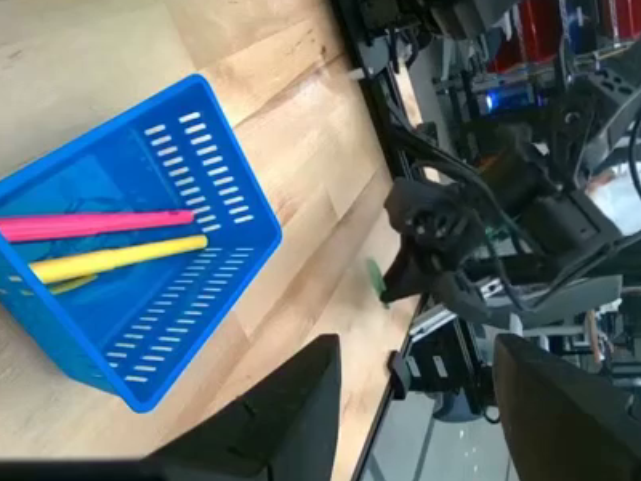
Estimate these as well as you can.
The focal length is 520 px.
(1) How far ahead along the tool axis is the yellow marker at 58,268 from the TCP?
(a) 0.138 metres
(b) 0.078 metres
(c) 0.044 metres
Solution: a
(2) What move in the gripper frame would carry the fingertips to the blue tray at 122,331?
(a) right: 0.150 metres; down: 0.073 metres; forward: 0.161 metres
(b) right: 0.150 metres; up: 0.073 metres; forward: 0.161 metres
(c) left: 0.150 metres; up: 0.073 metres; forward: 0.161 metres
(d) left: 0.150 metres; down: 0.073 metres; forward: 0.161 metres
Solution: d
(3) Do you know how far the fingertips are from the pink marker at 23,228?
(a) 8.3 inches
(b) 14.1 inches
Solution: a
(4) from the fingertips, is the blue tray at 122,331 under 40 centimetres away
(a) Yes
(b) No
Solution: a
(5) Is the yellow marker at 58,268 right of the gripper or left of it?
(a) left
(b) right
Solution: a
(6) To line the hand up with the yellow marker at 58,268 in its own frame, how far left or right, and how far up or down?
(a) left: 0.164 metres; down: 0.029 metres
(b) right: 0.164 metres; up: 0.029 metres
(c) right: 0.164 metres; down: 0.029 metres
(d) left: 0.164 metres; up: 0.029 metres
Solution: a
